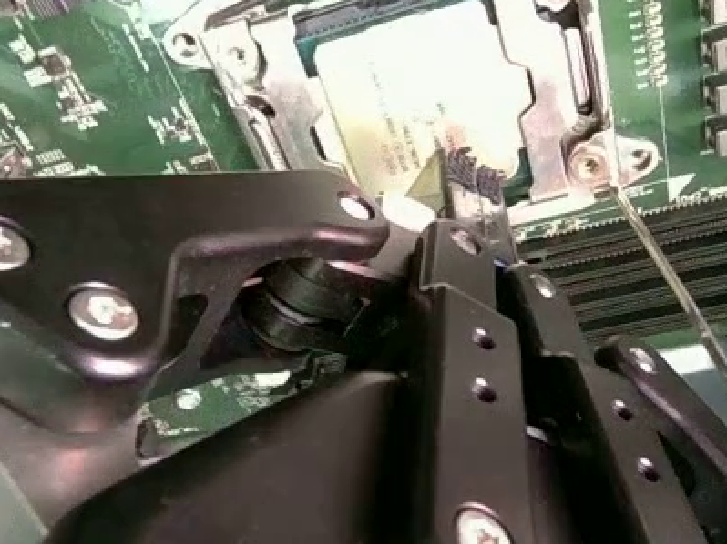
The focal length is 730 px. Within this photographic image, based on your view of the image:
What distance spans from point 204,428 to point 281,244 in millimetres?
159

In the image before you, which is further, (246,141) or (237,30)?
(246,141)

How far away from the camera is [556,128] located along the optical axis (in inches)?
6.55

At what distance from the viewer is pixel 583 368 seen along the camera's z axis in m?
0.10

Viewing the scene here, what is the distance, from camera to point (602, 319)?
0.20 meters

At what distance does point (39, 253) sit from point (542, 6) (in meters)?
0.12

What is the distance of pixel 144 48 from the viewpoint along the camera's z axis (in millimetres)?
173

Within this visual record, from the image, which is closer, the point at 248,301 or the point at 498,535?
the point at 498,535

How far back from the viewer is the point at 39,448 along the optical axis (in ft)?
0.23

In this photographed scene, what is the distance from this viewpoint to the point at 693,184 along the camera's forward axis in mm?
179

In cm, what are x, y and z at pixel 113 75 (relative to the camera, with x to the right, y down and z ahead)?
(-5.9, -4.6, 17.7)

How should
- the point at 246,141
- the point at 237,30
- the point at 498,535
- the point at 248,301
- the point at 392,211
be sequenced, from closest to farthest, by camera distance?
the point at 498,535 < the point at 248,301 < the point at 392,211 < the point at 237,30 < the point at 246,141

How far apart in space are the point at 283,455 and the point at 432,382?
0.02 meters

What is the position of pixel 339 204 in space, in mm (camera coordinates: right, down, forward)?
(-4, -11, 118)

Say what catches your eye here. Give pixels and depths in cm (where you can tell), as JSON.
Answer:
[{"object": "cpu", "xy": [414, 75], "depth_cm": 16.3}, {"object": "thin metal lever rod", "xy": [678, 282]}]

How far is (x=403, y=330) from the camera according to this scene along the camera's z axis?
109mm

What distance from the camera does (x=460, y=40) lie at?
15.8cm

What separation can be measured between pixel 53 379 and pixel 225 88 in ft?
0.38
